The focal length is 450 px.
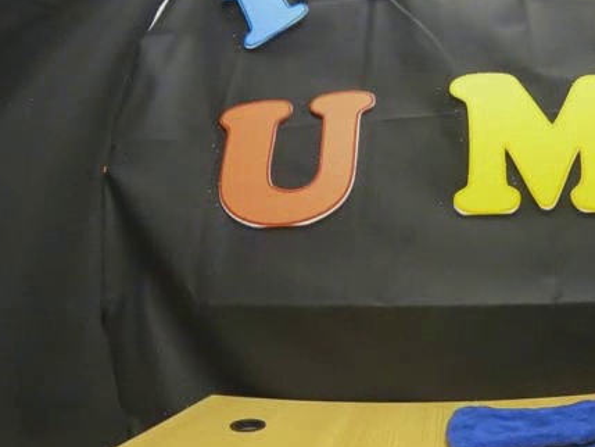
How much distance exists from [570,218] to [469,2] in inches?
21.99

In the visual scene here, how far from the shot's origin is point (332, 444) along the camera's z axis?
19.38 inches

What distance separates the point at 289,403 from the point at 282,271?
0.255 m

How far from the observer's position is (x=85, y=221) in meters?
0.858

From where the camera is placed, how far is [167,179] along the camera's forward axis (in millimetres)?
896

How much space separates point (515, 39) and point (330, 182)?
0.469 meters

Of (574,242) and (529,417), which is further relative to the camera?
(574,242)

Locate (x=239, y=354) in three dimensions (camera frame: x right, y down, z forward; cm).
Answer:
(-11.5, 25.9, 77.1)

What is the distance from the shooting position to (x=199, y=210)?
86.3 centimetres

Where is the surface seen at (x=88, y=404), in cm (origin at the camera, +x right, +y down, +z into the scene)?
(-44.8, 36.3, 74.8)

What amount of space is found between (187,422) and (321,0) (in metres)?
0.983

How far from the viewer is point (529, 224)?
24.76 inches

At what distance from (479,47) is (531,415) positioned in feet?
2.382

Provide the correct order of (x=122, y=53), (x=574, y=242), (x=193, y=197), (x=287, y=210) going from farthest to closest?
(x=122, y=53) → (x=193, y=197) → (x=287, y=210) → (x=574, y=242)

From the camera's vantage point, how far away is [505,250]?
24.94 inches

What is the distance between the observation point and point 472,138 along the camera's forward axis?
2.290 ft

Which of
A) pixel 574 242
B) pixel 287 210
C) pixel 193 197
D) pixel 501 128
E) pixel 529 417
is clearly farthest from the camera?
pixel 193 197

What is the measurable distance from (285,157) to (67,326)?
55.4 centimetres

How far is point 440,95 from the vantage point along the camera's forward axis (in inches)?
29.23

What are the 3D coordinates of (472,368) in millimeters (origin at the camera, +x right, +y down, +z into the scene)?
(267, 257, 616)

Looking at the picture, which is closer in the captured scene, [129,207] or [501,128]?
[501,128]

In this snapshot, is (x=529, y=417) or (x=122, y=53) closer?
(x=529, y=417)

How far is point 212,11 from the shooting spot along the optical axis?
3.307 ft
